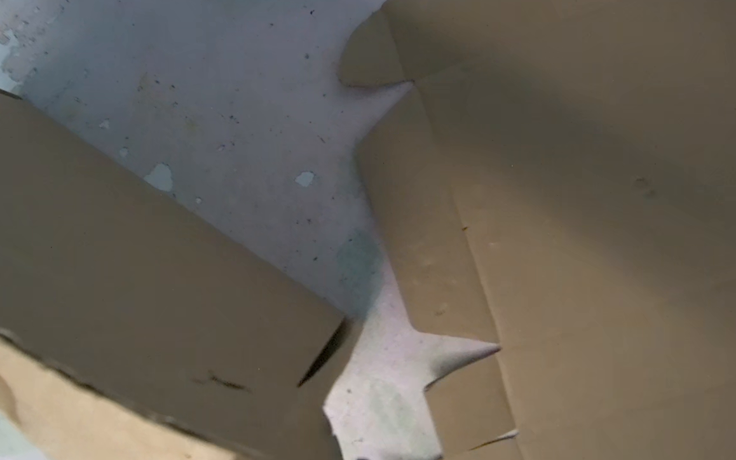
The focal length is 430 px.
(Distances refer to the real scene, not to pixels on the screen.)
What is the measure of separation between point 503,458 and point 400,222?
0.479 feet

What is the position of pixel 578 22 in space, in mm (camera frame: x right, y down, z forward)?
(122, -114, 270)

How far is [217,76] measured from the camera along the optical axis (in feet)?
0.92

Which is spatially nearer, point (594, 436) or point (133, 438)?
point (133, 438)

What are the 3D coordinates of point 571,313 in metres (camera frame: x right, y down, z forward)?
(0.118, 0.046, 0.266)

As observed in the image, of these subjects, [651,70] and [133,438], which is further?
[651,70]

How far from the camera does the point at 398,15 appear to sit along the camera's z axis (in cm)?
27.5

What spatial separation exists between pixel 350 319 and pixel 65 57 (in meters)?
0.26

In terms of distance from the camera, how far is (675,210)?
265 mm

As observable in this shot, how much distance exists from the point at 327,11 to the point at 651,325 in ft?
0.86

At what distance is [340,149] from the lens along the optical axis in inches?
10.83

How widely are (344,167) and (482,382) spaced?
149 mm

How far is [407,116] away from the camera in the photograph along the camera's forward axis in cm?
27.3

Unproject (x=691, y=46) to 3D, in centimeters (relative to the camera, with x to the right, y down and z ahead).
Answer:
(18.2, -9.8, 26.6)

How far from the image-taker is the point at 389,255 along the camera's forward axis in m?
0.27

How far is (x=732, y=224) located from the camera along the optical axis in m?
0.26

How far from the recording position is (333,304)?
0.27 meters

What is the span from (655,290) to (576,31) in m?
0.15

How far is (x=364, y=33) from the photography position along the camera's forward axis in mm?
275

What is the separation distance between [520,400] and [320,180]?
0.571 ft

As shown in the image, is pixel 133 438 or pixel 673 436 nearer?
pixel 133 438
